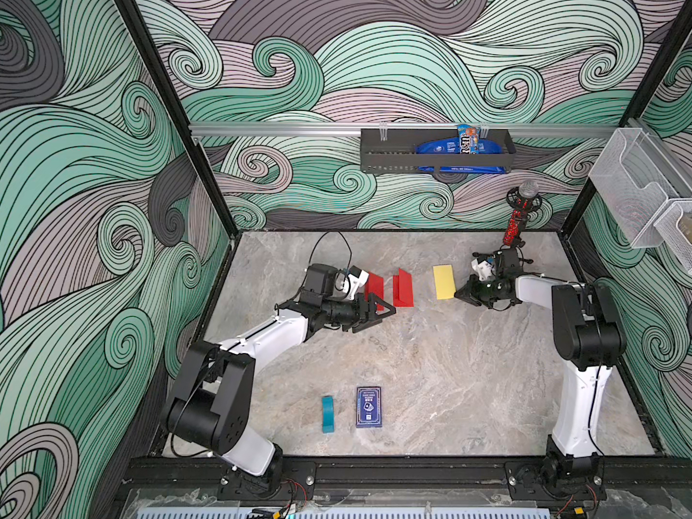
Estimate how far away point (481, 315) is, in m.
1.020
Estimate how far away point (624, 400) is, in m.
0.862
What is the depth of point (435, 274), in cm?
110.8
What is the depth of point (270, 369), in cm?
91.2
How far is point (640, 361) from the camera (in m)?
0.929
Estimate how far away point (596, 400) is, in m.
0.603
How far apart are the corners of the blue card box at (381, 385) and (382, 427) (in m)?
0.093
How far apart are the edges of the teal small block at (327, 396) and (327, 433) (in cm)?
8.2
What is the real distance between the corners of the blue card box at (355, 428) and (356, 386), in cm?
9.3
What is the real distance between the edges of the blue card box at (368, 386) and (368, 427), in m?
0.091
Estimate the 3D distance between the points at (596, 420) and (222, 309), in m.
0.950
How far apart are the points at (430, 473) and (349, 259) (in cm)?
51.1
